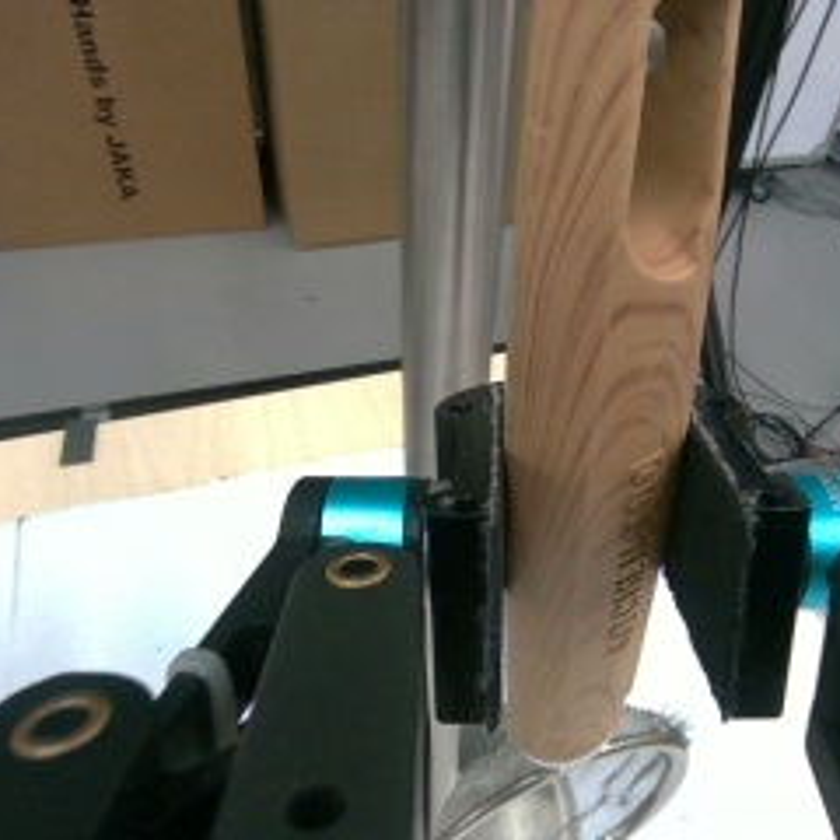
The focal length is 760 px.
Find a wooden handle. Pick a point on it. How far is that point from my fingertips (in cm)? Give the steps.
Where the fingertips would meet: at (563, 463), depth ≈ 11.2 cm
Wooden handle: at (624, 120), depth ≈ 7.2 cm
Forward = object depth − fingertip depth = 7.2 − 11.2 = -4.0 cm
Right of the fingertips ≈ 0.3 cm
Down from the fingertips ≈ -3.5 cm
Straight-line distance = √(forward² + right² + down²) = √((-4.0)² + 0.3² + (-3.5)²) = 5.3 cm
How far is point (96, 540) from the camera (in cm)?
47.4
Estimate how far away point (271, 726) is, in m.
0.05
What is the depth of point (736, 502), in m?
0.08
